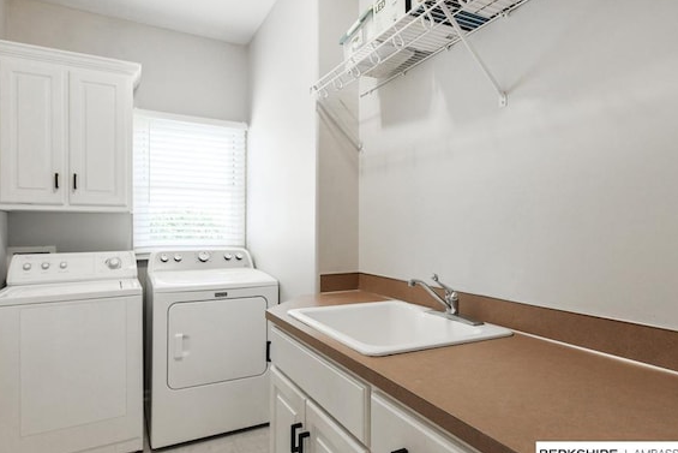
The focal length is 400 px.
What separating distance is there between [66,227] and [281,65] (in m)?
1.80

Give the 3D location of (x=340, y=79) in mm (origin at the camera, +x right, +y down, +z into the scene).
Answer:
(4, -746, 2032)

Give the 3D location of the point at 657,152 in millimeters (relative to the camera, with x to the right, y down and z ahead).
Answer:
(754, -176, 965)

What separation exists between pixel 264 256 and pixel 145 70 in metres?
1.65

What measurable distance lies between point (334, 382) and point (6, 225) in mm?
2496

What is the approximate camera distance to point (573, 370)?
957 mm

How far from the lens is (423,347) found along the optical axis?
1.10 meters

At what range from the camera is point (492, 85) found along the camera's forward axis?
4.52 ft

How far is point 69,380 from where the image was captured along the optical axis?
2001 millimetres

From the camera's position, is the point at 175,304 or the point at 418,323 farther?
the point at 175,304

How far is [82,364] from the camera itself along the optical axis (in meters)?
2.03

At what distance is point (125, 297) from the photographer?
215cm

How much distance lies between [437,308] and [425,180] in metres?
0.53

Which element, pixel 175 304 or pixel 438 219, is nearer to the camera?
pixel 438 219

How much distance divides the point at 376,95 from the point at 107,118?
5.55 feet

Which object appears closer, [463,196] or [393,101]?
[463,196]

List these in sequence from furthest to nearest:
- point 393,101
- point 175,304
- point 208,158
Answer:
1. point 208,158
2. point 175,304
3. point 393,101

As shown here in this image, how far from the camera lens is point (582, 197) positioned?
1.12 meters

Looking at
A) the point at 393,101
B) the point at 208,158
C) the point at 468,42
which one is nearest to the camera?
the point at 468,42

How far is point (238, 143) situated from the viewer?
3230mm

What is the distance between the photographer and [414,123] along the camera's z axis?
1744mm

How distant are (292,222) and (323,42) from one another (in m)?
0.99

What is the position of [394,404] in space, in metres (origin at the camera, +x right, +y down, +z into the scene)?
(0.13, 0.41, 0.91)
